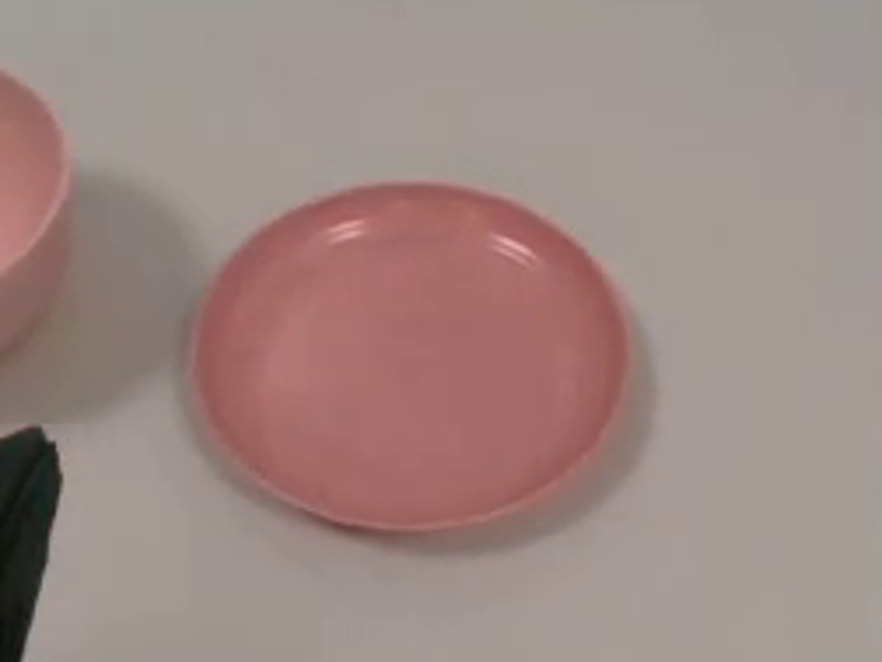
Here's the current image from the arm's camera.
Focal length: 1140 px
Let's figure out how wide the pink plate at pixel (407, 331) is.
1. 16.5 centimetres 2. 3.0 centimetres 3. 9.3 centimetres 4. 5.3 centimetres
1
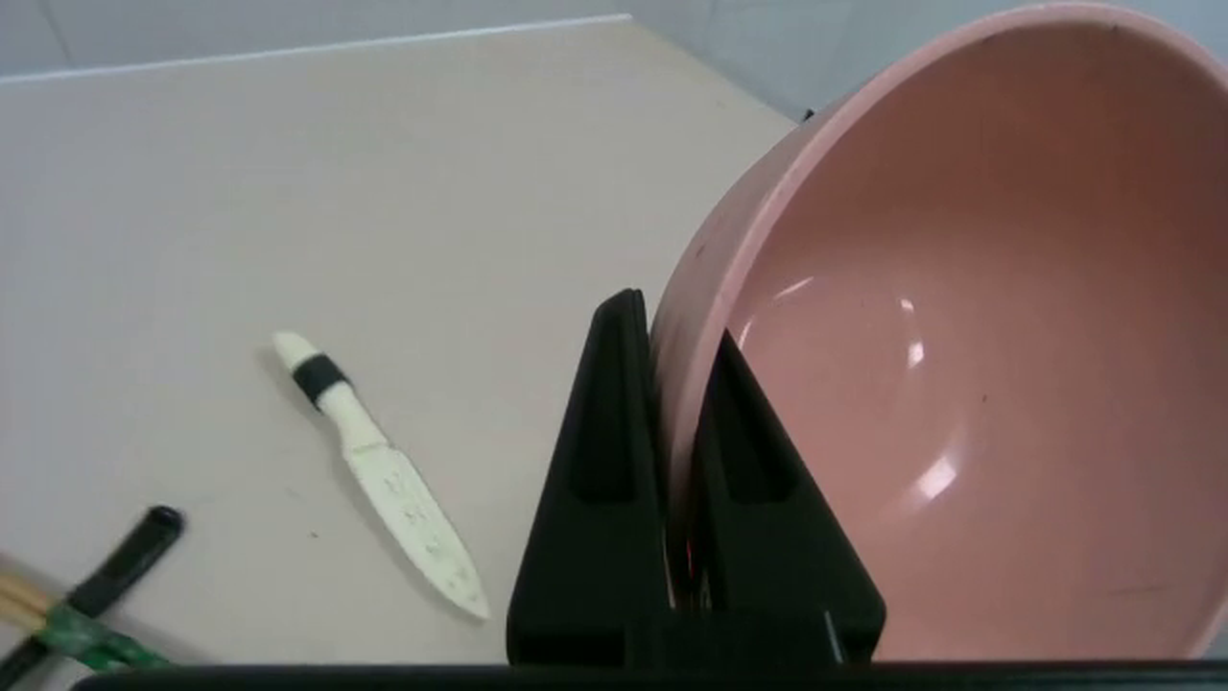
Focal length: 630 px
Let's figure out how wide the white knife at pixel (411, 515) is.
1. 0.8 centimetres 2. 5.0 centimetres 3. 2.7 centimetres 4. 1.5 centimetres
3
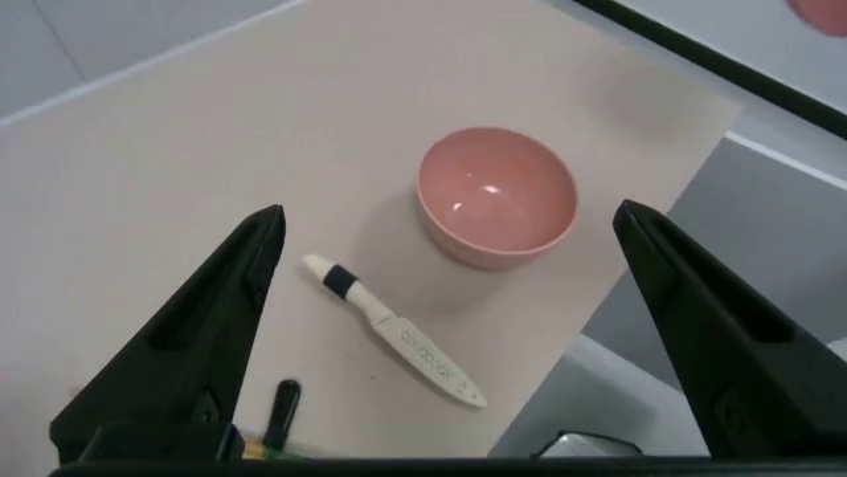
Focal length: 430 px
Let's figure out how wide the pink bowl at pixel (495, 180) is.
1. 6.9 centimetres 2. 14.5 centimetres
2
